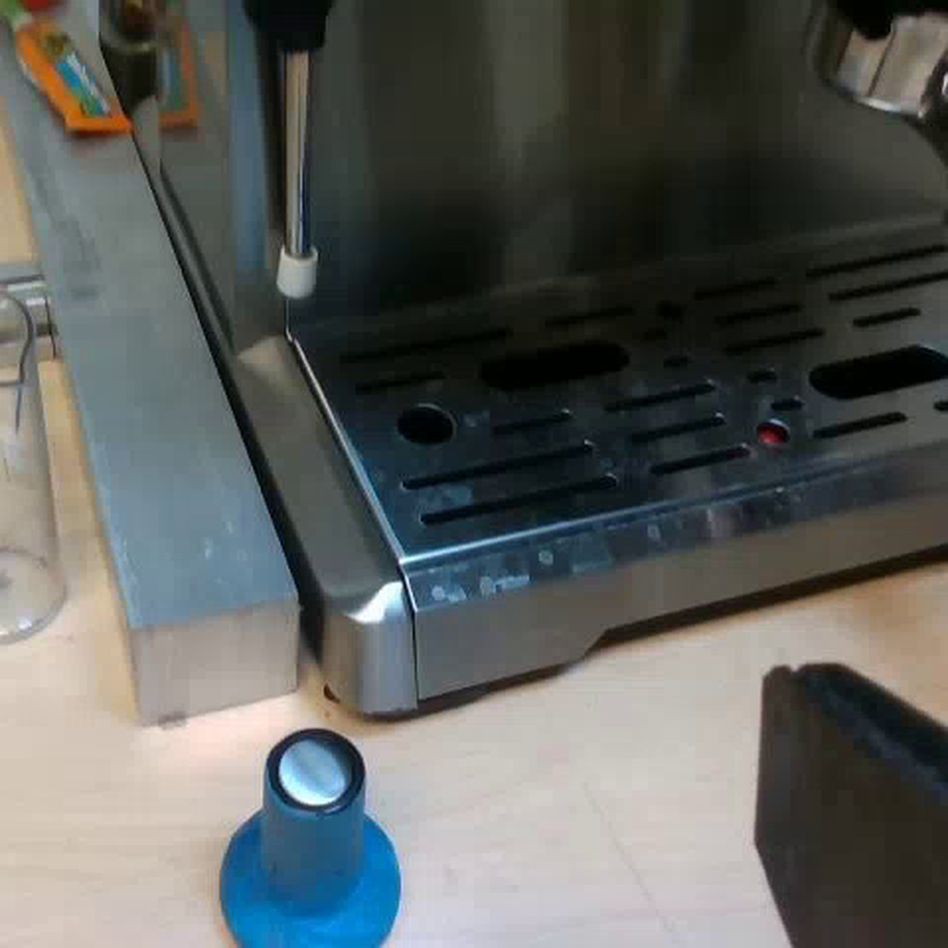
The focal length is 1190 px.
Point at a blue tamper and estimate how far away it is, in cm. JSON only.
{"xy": [309, 873], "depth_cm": 30.3}
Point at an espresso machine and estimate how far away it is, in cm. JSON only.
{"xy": [567, 285], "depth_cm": 44.8}
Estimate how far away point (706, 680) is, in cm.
39.8
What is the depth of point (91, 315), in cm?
43.4
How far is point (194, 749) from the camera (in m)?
0.372
